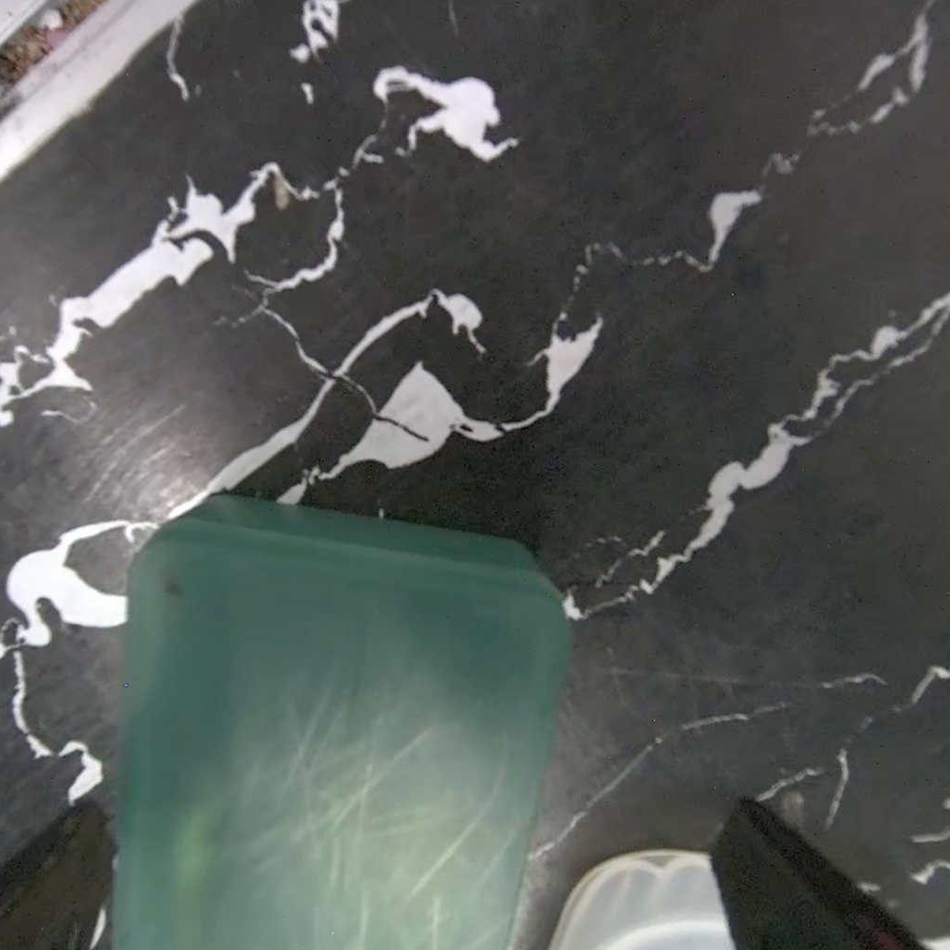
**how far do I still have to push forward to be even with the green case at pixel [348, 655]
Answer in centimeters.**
1.1 cm.

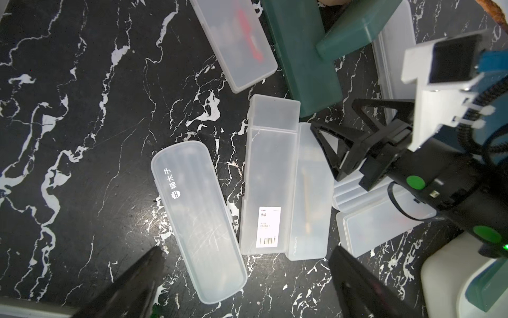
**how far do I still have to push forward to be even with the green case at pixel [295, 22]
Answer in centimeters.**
23.1 cm.

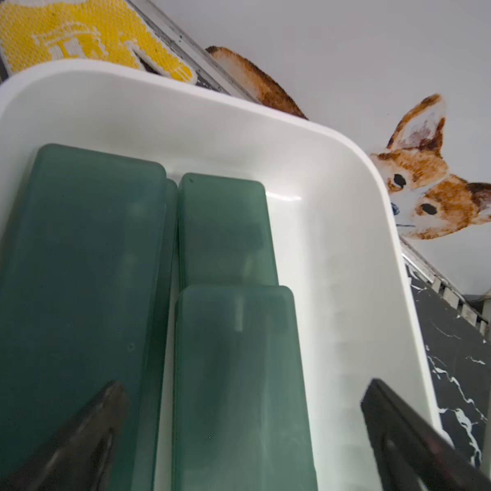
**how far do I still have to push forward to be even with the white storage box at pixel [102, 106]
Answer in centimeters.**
11.1 cm.

